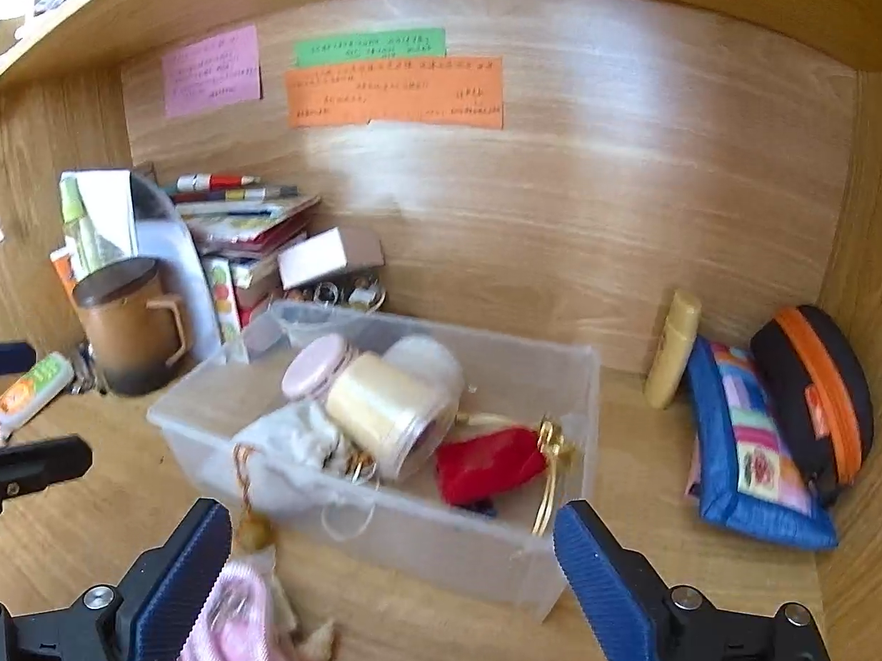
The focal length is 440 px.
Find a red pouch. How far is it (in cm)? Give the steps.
Position in the image: (482, 467)
Edges: (436, 479), (540, 452)
Size in pixels = √((540 − 436)² + (479 − 452)²) = 107 px
True size ≈ 6.7 cm
Distance = focal length × true size / size in pixels = 440 × 6.7 / 107 = 27.6 cm
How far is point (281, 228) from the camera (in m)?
0.385
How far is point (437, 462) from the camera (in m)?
0.294
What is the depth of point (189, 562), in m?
0.082
